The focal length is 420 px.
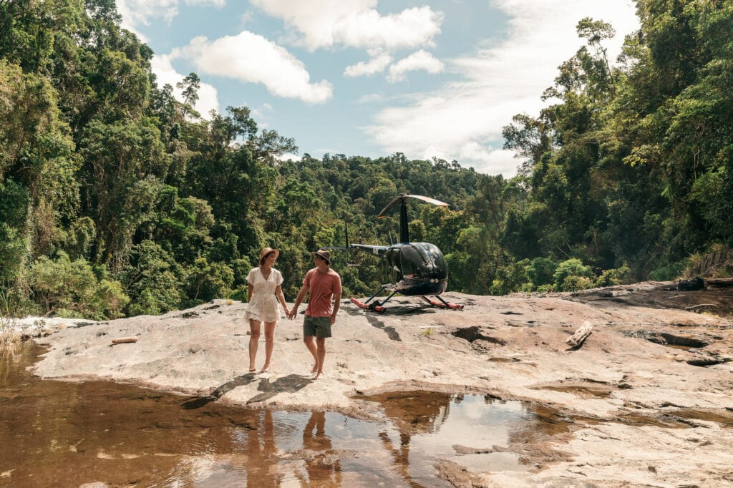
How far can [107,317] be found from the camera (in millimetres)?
19844

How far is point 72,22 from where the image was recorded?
21.4 meters

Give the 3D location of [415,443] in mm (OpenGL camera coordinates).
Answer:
(429, -1752, -3676)

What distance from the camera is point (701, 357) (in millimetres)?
6480

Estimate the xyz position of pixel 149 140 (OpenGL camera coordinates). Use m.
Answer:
(-12.47, 5.93, -24.08)

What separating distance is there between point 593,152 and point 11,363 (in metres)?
32.8

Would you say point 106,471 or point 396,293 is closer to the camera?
point 106,471

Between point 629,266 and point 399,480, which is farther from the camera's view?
point 629,266

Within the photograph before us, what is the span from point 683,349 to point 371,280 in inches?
1568

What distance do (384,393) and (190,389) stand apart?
240 cm

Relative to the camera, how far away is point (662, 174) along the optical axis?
1794 cm

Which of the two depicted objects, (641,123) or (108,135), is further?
(108,135)

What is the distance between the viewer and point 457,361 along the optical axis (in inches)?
255

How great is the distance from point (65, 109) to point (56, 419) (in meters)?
26.2

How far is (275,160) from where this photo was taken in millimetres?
38344

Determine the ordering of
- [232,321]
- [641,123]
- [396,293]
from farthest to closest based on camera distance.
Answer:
[641,123], [396,293], [232,321]

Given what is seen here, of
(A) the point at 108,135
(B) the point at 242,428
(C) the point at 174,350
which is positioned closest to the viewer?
(B) the point at 242,428

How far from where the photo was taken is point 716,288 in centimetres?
1251

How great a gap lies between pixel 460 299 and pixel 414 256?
3560 mm

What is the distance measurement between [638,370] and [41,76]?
23.6 meters

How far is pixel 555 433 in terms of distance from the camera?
391 centimetres

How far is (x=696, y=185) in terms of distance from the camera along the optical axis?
14.2 meters

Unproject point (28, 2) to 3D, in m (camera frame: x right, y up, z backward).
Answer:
(-15.16, 10.83, -18.81)
